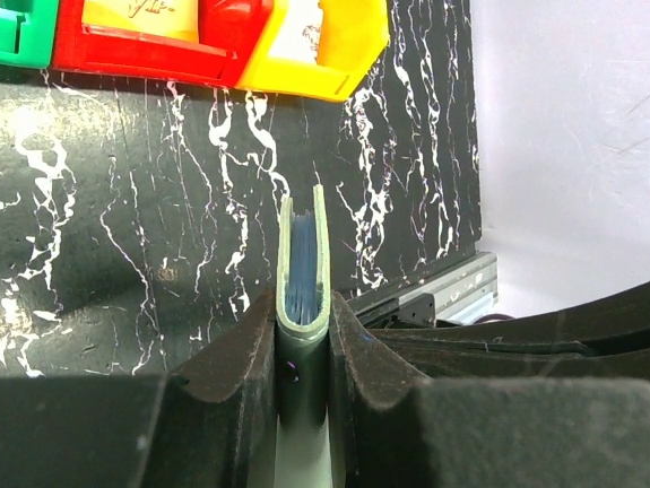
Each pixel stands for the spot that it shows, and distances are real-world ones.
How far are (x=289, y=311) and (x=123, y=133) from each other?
24.1 centimetres

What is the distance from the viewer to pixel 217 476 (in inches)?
2.04

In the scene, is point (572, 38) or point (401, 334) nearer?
point (401, 334)

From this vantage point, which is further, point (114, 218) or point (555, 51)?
point (555, 51)

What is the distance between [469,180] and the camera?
64.7 cm

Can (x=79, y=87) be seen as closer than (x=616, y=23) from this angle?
Yes

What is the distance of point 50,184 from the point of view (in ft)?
0.860

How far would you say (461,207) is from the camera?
2.081 feet

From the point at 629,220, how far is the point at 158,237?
0.562 meters

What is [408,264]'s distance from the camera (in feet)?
1.793

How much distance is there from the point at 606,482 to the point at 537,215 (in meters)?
0.679

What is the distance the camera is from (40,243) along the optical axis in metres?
0.260

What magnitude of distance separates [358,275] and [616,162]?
0.362m

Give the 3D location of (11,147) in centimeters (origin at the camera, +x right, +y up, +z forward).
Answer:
(-18.1, 5.6, 24.7)

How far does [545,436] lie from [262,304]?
0.099m

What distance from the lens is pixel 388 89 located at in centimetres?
49.7

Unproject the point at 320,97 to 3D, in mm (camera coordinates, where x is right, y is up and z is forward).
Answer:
(-4, 126, 383)

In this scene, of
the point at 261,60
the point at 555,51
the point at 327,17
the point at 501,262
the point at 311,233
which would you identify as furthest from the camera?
the point at 501,262

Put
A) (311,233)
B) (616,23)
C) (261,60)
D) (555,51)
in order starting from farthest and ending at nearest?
(555,51)
(616,23)
(261,60)
(311,233)

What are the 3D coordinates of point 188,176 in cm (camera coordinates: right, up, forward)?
(-10.3, 5.0, 32.8)

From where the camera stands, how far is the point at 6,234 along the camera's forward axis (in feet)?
0.810

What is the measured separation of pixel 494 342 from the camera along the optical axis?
0.144 metres

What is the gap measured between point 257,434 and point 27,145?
26.6cm
